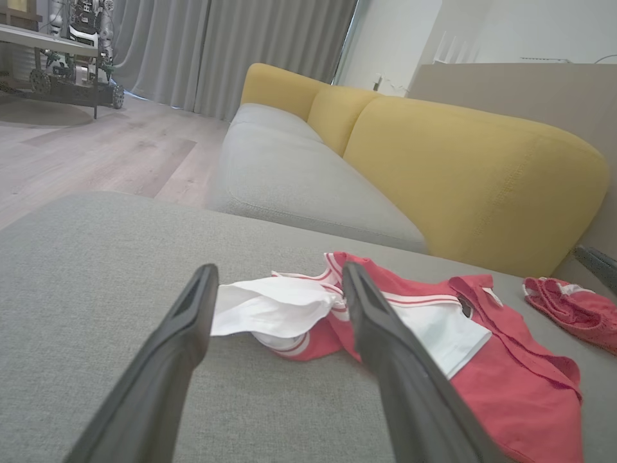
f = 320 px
Q1. I need the actual distance from the smaller red cloth at 586,314 to the surface at 392,81, not the on-screen one. Reply in plain English.
A1. A straight line from the smaller red cloth at 586,314 to the surface at 392,81 would be 71.1 in long.

Q2. How do the surface at 293,293 and the smaller red cloth at 586,314 compare, which is closer to the camera? Reply in plain English.
A2. In the depth comparison of the surface at 293,293 and the smaller red cloth at 586,314, the closer one is the surface at 293,293.

Q3. Estimate depth: the surface at 316,201. Reply in plain English.
A3. The camera depth at the surface at 316,201 is 29.6 in.

